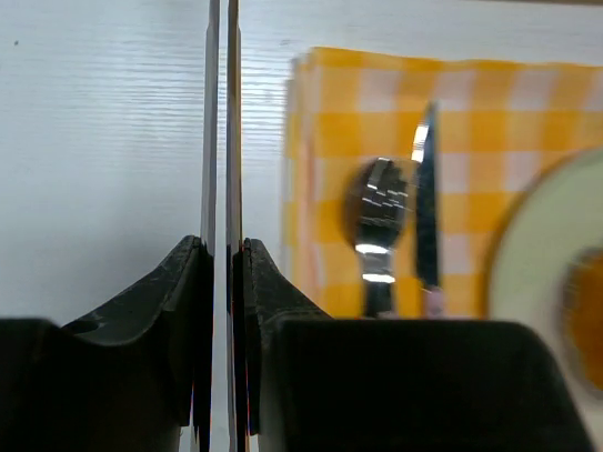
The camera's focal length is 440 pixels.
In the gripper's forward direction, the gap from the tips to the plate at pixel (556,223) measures 9cm.
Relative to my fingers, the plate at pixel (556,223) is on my right.
